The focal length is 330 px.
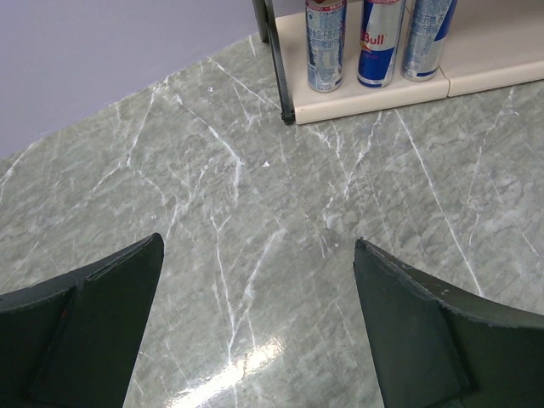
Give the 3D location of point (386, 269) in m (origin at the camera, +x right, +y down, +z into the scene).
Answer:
(0.037, 0.021, 0.108)

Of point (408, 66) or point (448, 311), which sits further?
point (408, 66)

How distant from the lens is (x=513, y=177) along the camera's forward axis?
1.388 feet

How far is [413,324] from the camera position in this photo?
88 millimetres

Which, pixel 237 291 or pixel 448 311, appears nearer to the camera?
pixel 448 311

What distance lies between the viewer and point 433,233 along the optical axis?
0.403 meters

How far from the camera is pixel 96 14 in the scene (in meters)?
0.503

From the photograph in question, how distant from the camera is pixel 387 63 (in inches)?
18.06

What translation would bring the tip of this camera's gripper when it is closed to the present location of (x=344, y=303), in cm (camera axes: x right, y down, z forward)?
(9.0, 9.3, 23.0)

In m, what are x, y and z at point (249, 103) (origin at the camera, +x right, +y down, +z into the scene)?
(-0.036, -0.171, 0.554)

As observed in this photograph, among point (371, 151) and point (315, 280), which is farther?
point (371, 151)

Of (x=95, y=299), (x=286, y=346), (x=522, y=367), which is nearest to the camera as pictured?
(x=522, y=367)

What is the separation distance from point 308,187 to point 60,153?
427 mm

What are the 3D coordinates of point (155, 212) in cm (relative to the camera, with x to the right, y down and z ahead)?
(-16.6, 1.0, 47.5)

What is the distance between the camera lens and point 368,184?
449 mm

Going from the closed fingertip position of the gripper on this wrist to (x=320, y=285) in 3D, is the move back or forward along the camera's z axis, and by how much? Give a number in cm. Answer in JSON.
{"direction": "forward", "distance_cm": 24.3}

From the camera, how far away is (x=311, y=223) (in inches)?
17.03

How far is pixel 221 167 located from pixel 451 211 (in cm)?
31.8

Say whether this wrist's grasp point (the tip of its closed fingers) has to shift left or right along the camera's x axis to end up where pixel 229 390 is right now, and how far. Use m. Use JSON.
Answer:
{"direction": "left", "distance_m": 0.038}

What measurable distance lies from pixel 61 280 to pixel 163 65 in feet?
1.960

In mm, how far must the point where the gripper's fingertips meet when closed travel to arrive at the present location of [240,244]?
287

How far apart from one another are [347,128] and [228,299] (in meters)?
0.299

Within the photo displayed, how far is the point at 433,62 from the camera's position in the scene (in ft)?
1.522

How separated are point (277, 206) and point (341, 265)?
116mm

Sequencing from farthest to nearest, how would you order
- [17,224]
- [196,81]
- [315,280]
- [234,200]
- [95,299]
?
1. [196,81]
2. [17,224]
3. [234,200]
4. [315,280]
5. [95,299]

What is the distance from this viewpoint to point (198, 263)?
0.429 meters

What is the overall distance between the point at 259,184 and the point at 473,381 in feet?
1.375
